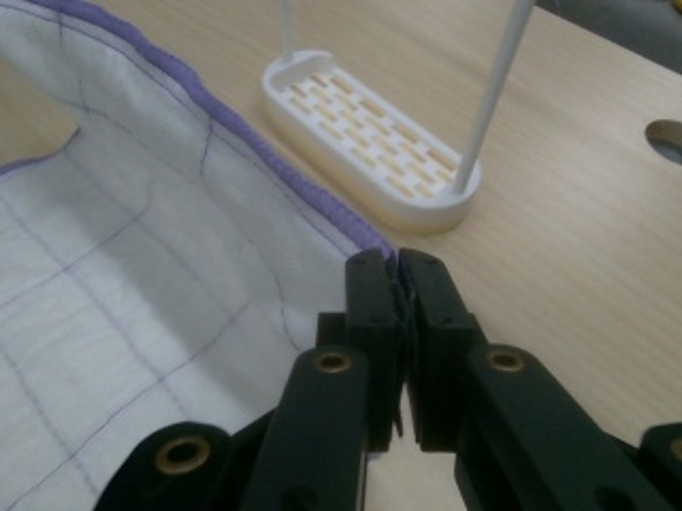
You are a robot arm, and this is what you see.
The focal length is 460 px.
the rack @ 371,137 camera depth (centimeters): 29.7
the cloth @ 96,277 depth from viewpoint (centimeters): 24.5
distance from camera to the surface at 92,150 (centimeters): 29.7
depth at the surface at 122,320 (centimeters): 23.1
